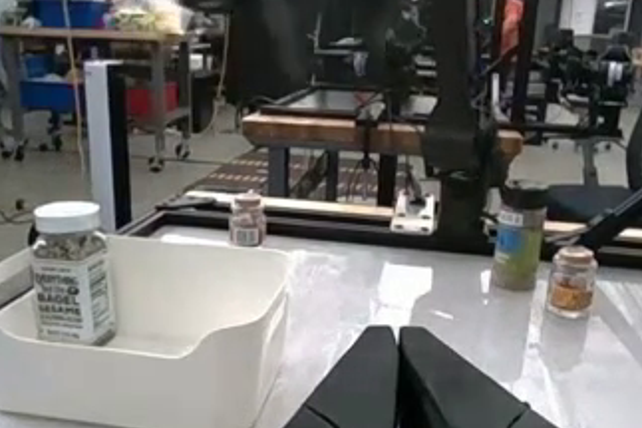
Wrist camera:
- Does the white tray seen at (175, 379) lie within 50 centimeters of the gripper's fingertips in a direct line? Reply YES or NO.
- YES
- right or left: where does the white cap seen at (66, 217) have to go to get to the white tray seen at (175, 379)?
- Right
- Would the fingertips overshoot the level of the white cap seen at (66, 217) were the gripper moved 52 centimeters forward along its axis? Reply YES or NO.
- YES
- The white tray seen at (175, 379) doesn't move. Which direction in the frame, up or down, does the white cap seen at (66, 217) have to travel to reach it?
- Down
